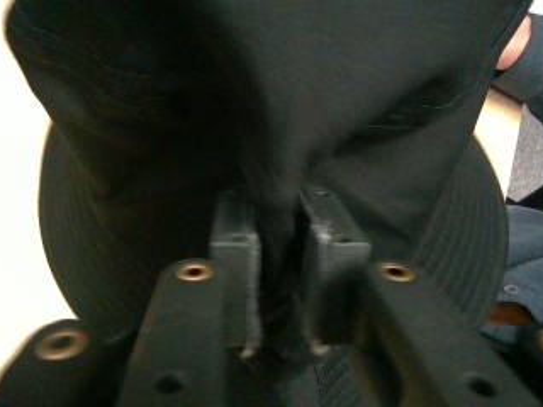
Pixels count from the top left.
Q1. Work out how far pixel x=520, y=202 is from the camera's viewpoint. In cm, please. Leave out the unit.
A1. 61.5

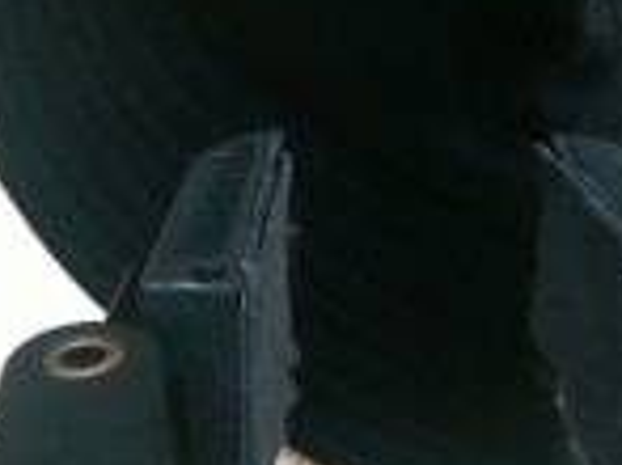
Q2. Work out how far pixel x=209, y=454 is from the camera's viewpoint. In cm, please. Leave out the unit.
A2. 8.0

